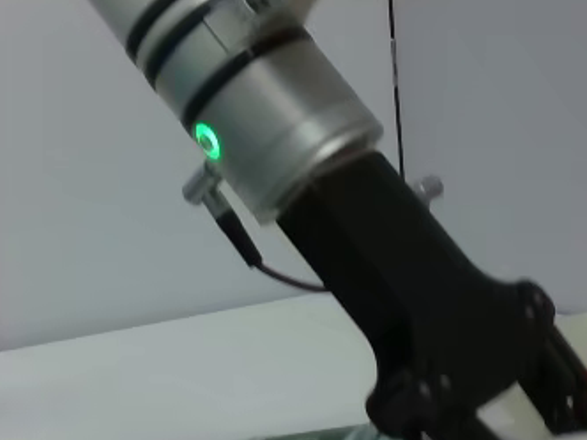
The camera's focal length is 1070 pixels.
Question: How much distance separates the camera from the surface at (152,131)?
Answer: 93.4 centimetres

Question: Checking: how far is the surface at (552,121) from my camera right now?
Answer: 84.2 centimetres

Question: Quick one: the surface at (474,232) or the surface at (140,389), which is farther out from the camera?
Answer: The surface at (474,232)

Question: What is the true 3D distance from the surface at (462,135) to the surface at (557,105)?
Answer: 12.4 centimetres

Question: I'd like to know the distance between the surface at (152,131) and the surface at (552,121).
Answer: 33.6 centimetres

Question: How far does the camera sit from the surface at (557,105)?
Answer: 83.3 centimetres

Question: How far does the camera sit from the surface at (55,207)?
Answer: 90.9 centimetres

